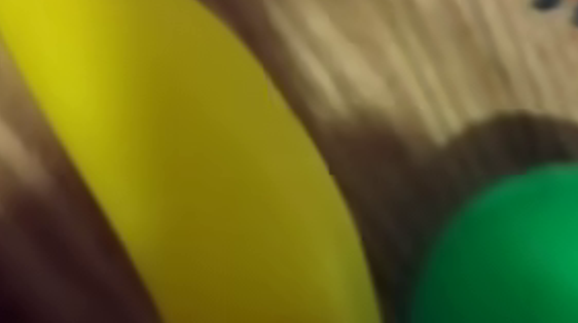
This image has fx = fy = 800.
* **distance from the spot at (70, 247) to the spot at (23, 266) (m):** 0.012
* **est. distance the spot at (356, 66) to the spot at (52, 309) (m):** 0.084
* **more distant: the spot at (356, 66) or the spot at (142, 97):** spot at (356, 66)
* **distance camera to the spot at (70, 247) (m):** 0.167
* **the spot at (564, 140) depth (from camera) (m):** 0.176
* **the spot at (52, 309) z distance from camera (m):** 0.168
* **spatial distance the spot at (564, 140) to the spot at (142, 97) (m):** 0.100
